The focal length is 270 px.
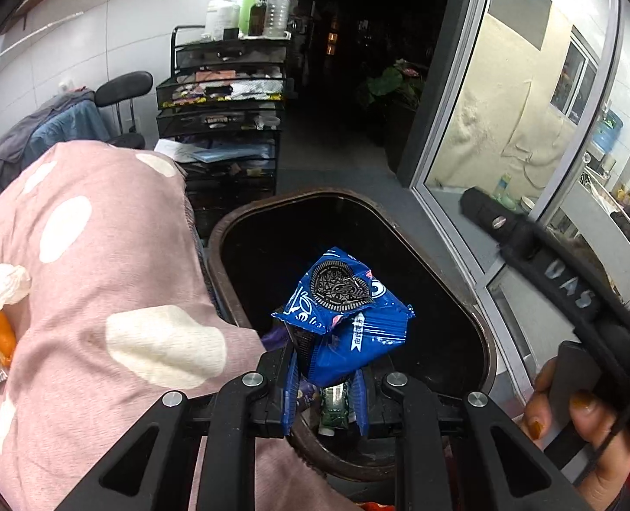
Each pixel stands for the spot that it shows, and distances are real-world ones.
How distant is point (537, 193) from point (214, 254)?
106.49 inches

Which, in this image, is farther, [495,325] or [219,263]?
[495,325]

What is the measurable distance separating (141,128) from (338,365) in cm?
141.9

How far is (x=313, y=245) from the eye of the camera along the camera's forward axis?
0.383 meters

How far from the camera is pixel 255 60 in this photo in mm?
587

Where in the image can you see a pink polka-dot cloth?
(86,296)

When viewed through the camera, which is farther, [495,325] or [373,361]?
[495,325]

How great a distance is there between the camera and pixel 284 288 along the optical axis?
16.92 inches

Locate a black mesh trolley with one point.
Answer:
(225,101)

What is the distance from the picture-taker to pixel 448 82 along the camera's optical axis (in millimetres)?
1071

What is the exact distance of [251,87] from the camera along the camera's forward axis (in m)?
0.562

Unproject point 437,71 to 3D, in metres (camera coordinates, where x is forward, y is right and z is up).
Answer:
(1.091, 0.662, 1.029)

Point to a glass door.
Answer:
[520, 123]

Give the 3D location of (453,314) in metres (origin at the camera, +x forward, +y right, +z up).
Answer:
(0.253, 0.149, -0.063)

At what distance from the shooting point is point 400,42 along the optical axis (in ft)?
6.294

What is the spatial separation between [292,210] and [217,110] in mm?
446

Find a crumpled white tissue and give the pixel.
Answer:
(0,283)

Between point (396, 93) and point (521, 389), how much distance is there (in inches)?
82.63

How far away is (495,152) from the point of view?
1.430 meters

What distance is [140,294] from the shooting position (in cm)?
14.9

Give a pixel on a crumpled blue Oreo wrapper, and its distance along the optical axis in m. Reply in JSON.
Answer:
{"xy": [350, 322], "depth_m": 0.096}

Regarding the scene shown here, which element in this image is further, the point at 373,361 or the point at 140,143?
the point at 140,143

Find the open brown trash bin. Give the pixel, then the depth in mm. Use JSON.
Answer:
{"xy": [477, 318], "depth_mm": 233}
